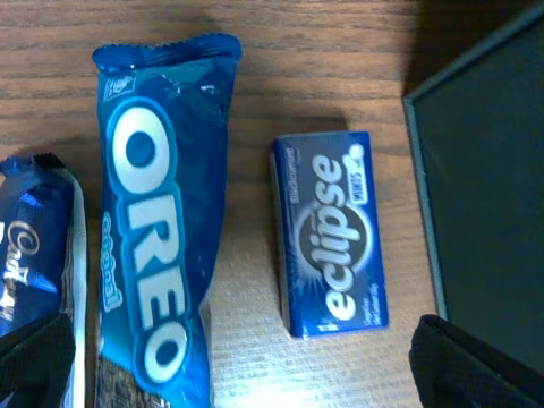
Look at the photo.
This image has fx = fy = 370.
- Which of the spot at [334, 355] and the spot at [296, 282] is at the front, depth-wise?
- the spot at [296, 282]
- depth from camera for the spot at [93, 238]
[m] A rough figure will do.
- 0.15 meters
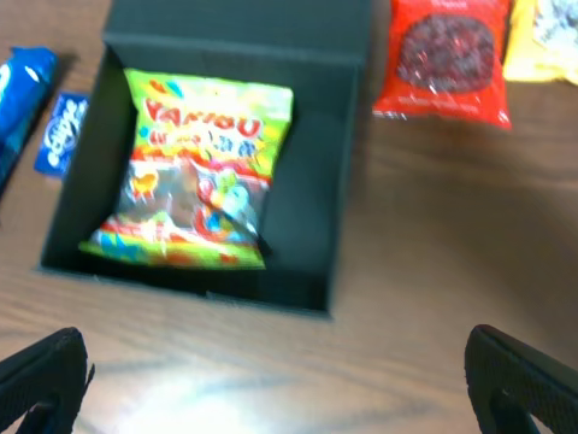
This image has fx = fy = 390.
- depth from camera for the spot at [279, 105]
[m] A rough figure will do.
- 0.32 meters
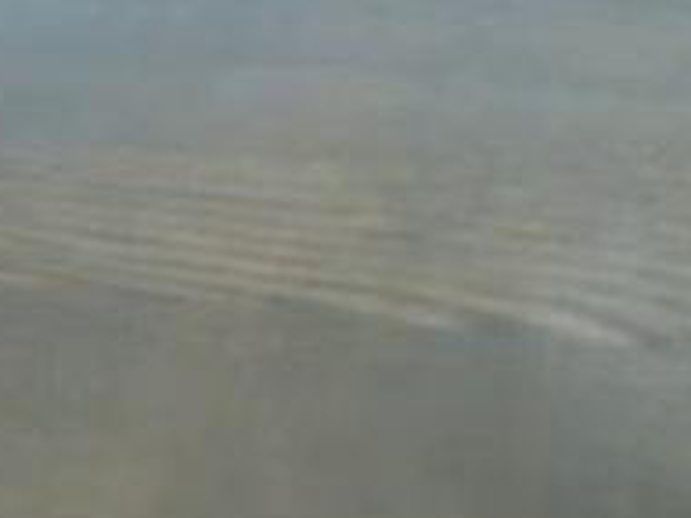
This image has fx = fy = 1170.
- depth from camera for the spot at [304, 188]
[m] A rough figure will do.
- 0.48 meters
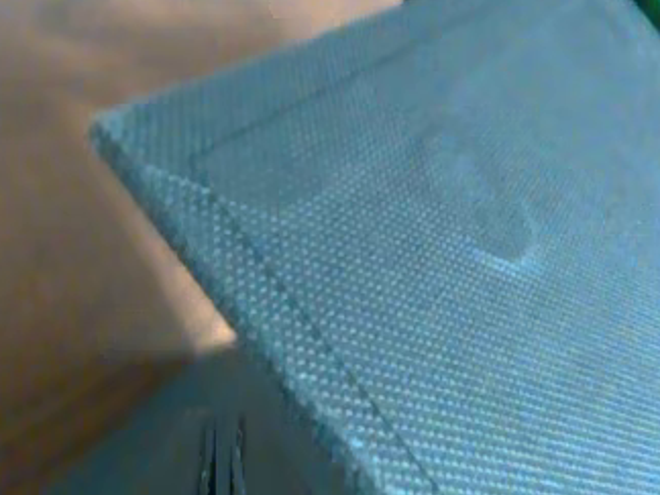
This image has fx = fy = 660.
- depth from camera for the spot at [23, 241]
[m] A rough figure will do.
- 0.30 meters
